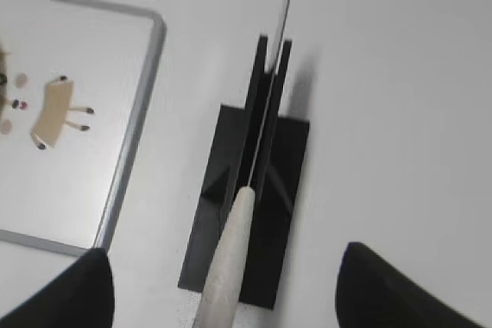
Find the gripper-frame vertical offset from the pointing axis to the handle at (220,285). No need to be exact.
5cm down
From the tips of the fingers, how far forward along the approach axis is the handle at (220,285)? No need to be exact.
about 6cm
